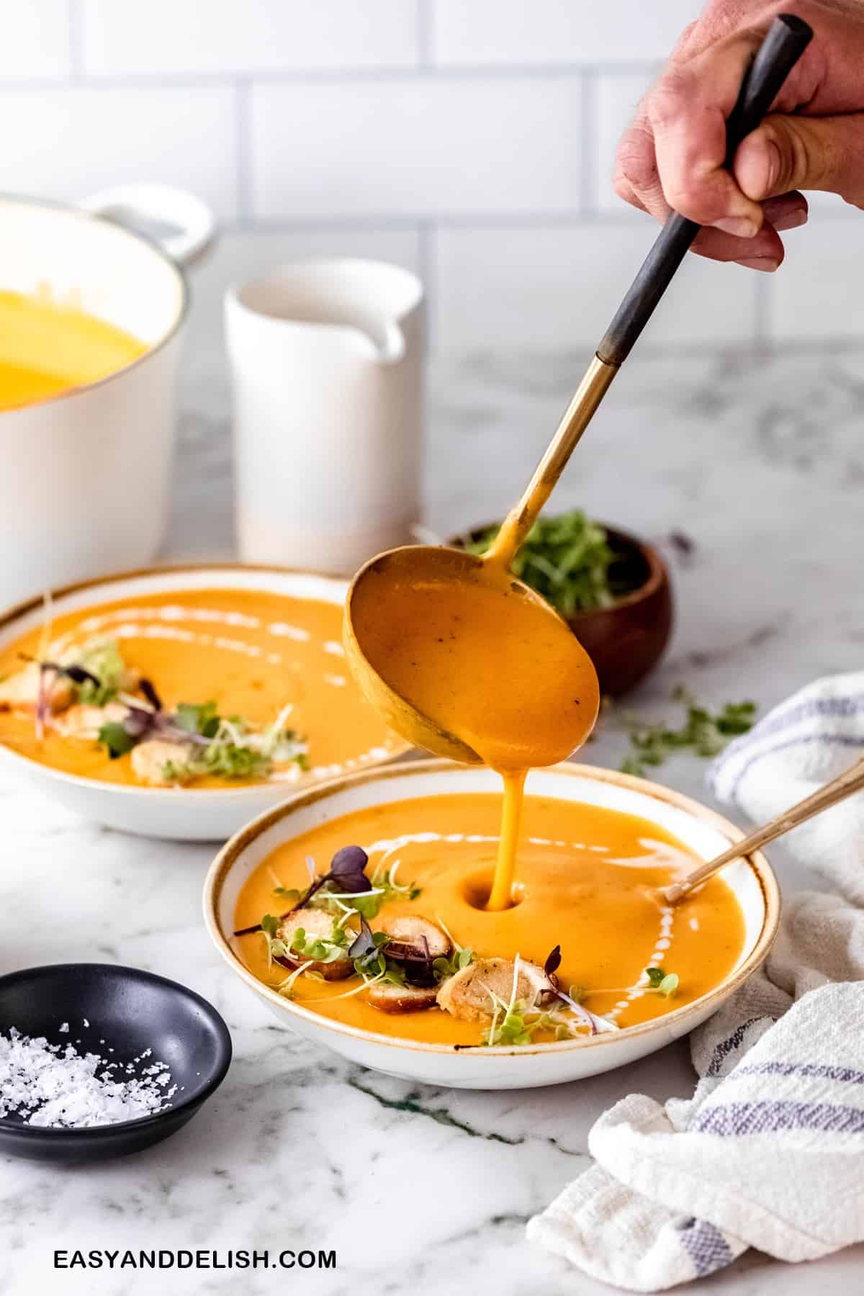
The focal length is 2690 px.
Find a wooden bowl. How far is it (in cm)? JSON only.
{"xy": [626, 618], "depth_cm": 108.6}
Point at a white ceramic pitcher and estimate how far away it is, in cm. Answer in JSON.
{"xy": [327, 411], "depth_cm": 114.2}
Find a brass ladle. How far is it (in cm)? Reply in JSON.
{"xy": [567, 434], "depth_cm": 88.6}
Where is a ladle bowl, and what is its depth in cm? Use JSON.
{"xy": [374, 599], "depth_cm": 90.8}
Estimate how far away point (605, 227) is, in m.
1.46
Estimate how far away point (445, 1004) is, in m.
0.86
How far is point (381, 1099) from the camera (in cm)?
87.4
